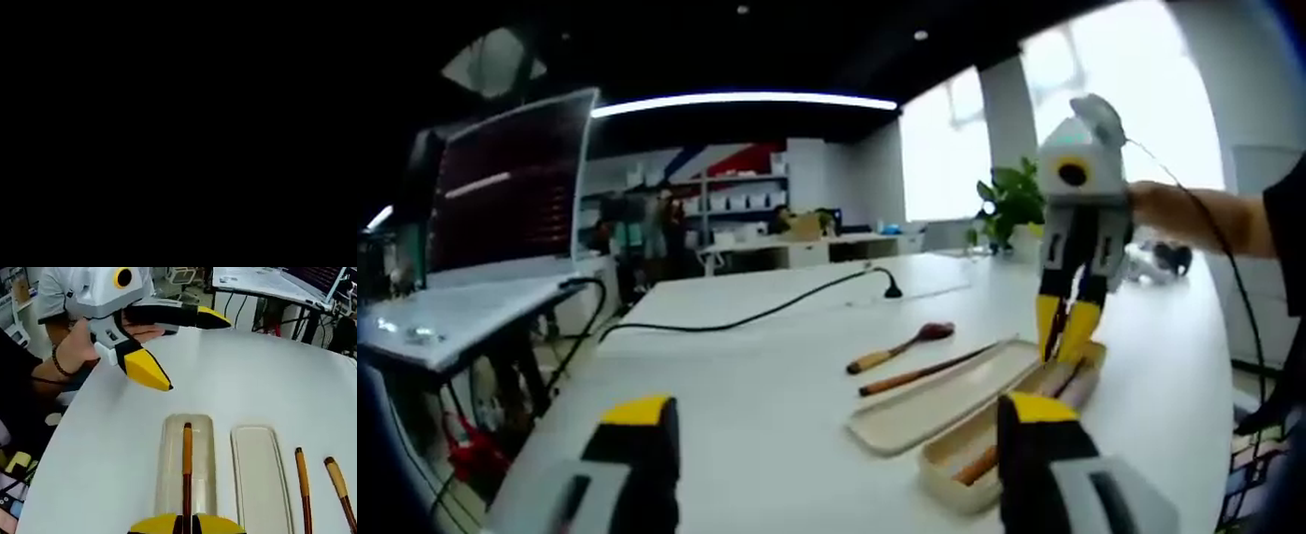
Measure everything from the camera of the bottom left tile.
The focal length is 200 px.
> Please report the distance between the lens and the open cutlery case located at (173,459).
about 19.4 centimetres
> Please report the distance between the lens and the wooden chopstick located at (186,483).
about 16.9 centimetres
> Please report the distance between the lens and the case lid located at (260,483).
about 17.1 centimetres
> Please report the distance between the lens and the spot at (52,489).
about 16.7 centimetres
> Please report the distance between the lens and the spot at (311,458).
about 18.7 centimetres
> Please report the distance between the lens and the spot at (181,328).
about 42.2 centimetres
